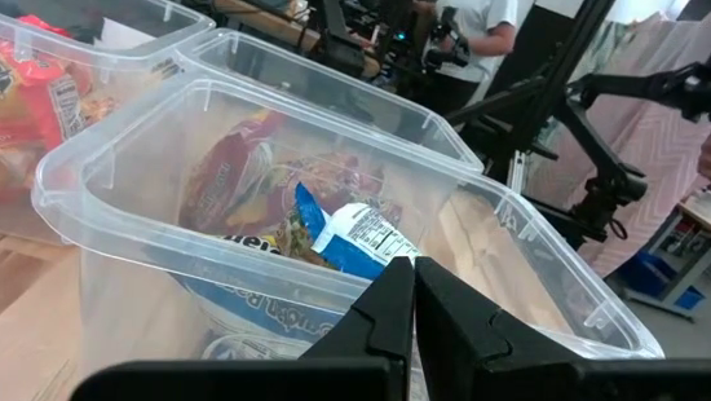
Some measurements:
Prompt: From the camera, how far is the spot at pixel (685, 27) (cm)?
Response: roughly 293.9 centimetres

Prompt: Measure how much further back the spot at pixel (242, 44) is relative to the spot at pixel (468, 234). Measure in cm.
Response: roughly 10.2 centimetres

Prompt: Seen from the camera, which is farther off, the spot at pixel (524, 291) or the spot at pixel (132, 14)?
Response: the spot at pixel (132, 14)

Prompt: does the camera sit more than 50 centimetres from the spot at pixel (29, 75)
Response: no

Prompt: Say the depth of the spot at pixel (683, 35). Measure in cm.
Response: roughly 293.3 centimetres

